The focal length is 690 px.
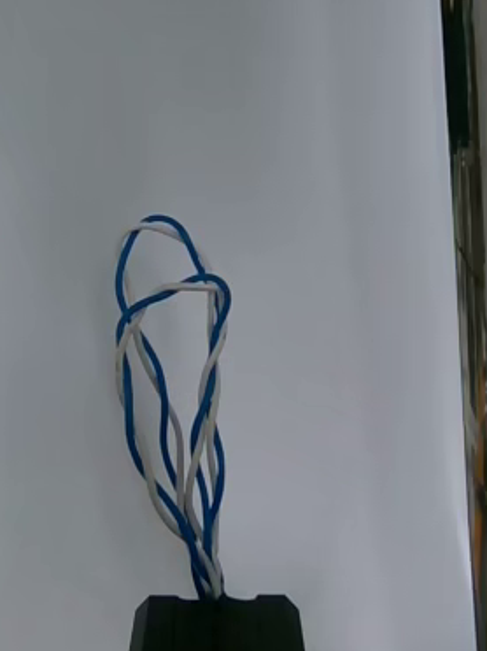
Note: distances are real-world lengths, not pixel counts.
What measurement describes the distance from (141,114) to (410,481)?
0.108 m

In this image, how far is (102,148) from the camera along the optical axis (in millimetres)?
143

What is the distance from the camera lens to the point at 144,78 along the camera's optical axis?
5.52 inches

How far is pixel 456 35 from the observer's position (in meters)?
0.144

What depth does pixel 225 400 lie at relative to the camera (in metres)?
0.163

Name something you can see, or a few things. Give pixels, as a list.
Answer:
- twisted cable (177,406)

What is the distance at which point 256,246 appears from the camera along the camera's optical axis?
0.153 metres

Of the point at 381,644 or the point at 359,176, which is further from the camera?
the point at 381,644

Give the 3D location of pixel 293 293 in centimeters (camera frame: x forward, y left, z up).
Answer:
(15.7, -1.1, 0.7)

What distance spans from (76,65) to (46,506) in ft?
0.332

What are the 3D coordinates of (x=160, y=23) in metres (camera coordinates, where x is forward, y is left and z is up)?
(0.137, 0.017, 0.062)

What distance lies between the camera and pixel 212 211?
0.491 ft

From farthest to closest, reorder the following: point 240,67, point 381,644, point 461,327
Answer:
point 381,644 → point 461,327 → point 240,67

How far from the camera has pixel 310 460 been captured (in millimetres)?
169

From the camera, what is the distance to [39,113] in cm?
14.0

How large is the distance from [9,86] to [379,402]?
10.9 cm

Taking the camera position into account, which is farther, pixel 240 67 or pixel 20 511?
pixel 20 511

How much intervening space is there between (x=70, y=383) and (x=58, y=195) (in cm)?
4.3
